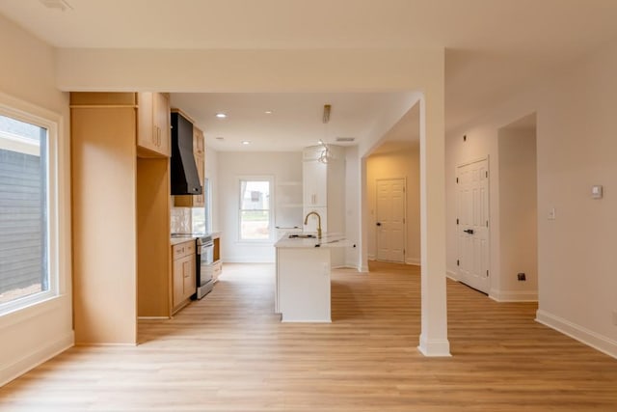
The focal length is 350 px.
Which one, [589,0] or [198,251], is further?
[198,251]

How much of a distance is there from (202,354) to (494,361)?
255cm

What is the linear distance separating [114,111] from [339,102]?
264 cm

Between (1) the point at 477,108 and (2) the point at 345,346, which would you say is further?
(1) the point at 477,108

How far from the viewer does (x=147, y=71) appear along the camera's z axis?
314 centimetres

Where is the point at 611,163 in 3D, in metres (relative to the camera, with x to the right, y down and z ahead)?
(2.69, -0.38, 3.11)

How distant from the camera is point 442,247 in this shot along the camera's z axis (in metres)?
3.14

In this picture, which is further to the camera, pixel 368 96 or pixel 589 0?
pixel 368 96

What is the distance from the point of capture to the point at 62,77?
10.3 feet

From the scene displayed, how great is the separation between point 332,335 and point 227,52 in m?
2.95

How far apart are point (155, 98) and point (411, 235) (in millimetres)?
6369

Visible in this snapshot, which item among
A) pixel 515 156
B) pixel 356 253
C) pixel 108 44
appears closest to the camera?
pixel 108 44

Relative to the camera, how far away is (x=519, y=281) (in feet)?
16.3

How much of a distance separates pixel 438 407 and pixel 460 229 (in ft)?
14.1

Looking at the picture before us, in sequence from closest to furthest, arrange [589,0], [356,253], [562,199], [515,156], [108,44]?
[589,0]
[108,44]
[562,199]
[515,156]
[356,253]

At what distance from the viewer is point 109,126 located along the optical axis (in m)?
3.40

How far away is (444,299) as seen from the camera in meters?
3.15

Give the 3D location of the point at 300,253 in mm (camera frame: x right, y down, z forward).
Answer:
(-98, 565, 4191)

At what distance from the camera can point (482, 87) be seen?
4148 millimetres

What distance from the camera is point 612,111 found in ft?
10.2

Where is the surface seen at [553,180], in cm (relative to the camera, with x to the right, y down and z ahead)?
(270, -28, 386)

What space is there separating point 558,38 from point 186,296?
4.94 meters

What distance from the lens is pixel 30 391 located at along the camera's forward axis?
2531 mm
